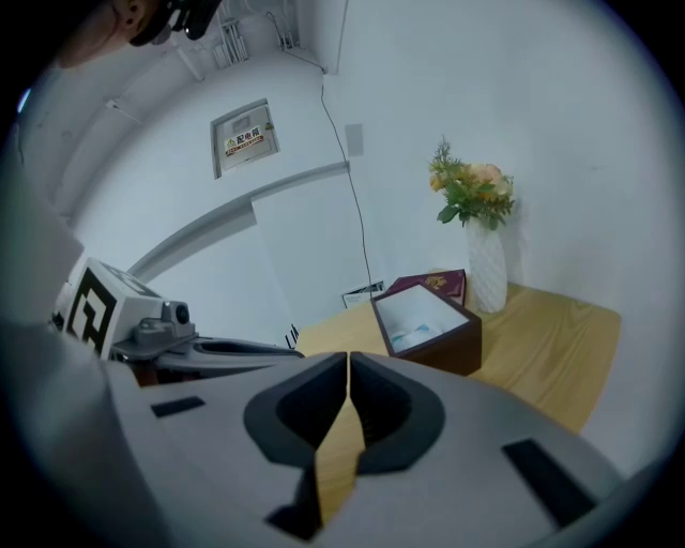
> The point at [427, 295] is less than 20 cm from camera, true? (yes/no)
no
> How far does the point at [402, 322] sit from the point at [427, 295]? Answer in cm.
About 9.0 cm.
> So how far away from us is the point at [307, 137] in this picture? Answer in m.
It's about 0.815 m away.
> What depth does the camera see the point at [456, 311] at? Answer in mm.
That's 206 mm.
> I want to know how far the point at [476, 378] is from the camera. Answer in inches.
It's 6.6 in away.
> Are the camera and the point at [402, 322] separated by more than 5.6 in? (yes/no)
yes
